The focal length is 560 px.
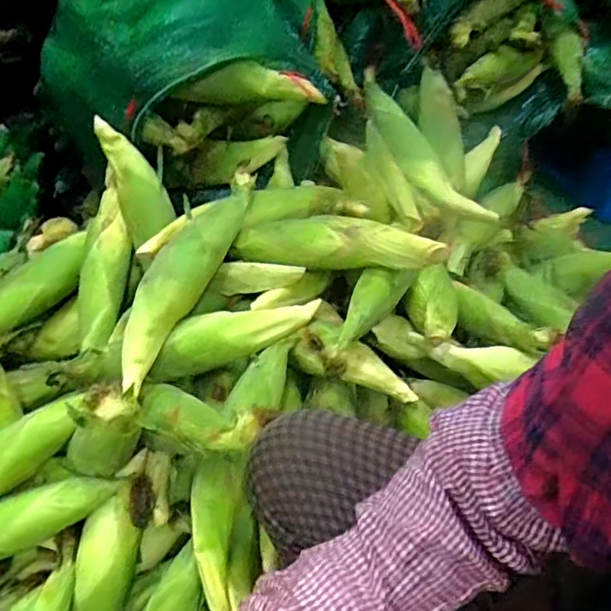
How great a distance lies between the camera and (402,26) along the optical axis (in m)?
0.928

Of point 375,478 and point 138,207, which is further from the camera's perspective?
point 138,207

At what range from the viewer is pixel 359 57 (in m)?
1.090

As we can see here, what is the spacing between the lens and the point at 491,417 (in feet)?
1.250

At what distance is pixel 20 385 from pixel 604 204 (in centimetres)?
153.7

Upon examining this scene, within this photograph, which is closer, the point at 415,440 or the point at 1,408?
the point at 415,440

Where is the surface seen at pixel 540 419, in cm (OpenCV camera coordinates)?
(13.3, 6.4, 31.6)

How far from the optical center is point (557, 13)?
1.115 metres

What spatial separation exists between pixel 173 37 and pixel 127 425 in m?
0.564

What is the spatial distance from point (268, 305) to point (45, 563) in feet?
1.531

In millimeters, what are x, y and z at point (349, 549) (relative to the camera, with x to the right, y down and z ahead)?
(31, 173, 394)

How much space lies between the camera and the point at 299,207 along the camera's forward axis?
888mm

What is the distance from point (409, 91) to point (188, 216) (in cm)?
57.4

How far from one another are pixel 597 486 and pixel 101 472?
1.856 feet

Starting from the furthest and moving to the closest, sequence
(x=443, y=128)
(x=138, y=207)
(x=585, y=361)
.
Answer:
(x=443, y=128), (x=138, y=207), (x=585, y=361)

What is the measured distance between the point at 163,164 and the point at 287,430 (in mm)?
531

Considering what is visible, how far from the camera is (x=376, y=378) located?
750 millimetres

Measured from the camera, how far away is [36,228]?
966 mm

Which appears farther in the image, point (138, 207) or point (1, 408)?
point (138, 207)

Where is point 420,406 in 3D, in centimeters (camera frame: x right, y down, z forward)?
(15.5, 13.7, 75.6)

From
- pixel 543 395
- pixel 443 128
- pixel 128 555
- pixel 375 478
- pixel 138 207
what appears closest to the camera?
pixel 543 395

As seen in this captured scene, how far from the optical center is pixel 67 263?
2.812 feet

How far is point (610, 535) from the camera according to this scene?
0.300m
